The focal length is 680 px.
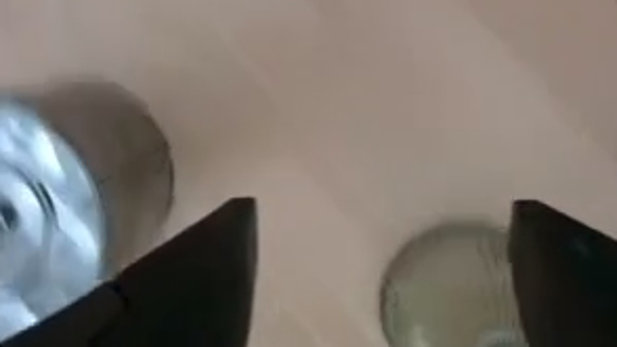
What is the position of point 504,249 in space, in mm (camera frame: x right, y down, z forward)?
(77, 29, 271)

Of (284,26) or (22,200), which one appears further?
(284,26)

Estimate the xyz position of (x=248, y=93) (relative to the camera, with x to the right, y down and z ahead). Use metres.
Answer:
(-0.024, -0.032, 0.270)

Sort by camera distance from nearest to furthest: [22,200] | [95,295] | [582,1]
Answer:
[95,295] < [22,200] < [582,1]

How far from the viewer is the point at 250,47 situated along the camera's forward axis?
267mm

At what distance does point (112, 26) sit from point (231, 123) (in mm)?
61

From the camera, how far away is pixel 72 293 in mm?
194

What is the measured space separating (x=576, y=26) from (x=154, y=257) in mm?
232

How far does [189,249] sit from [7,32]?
0.718 ft

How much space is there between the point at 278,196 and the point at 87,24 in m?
0.102

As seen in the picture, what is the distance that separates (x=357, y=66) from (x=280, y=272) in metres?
0.089

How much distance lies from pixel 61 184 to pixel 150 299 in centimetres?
12.8

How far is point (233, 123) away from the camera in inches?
10.70

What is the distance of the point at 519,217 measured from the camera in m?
0.106

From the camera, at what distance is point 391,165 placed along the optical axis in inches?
10.82

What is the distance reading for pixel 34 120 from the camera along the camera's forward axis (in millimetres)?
185

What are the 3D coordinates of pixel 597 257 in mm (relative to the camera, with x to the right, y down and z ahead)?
(35, 10, 83)

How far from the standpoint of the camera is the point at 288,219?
0.279 metres

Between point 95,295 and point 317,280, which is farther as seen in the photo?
point 317,280

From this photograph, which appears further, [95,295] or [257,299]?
[257,299]

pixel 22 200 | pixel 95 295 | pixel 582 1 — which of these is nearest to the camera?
pixel 95 295

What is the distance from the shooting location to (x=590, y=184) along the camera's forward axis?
276 millimetres

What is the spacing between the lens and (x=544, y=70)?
26.8cm
